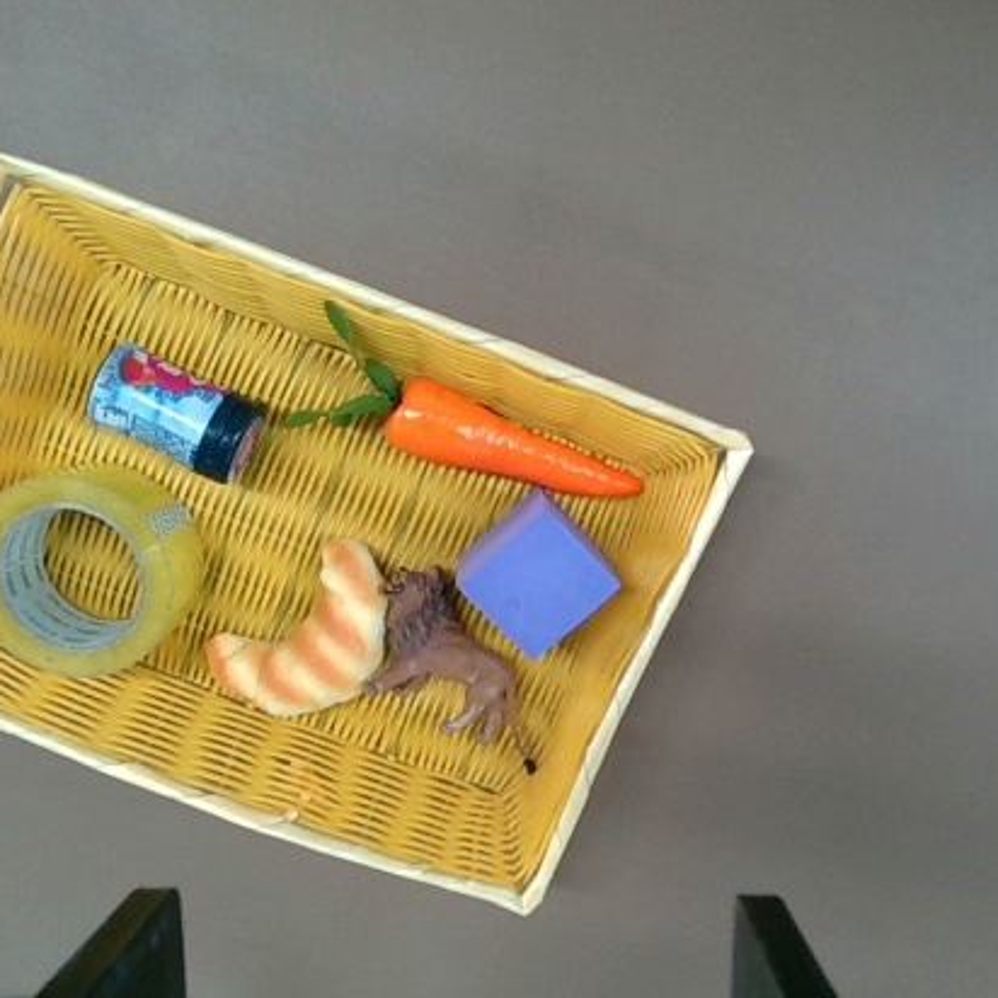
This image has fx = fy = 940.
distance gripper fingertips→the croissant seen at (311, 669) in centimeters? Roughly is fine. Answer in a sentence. Distance from the claw tips to the croissant seen at (311, 669) is estimated at 38 centimeters.
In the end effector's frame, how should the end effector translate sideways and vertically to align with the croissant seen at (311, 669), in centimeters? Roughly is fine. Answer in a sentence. To line the gripper up with the croissant seen at (311, 669) in its own frame, it should move 11 centimeters to the left and 4 centimeters down.
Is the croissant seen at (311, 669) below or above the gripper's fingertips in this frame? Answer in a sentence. The croissant seen at (311, 669) appears above the gripper's fingertips in the frame.
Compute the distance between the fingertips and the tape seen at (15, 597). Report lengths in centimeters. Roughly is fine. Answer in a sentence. The gap from the gripper tips to the tape seen at (15, 597) is around 44 centimeters.
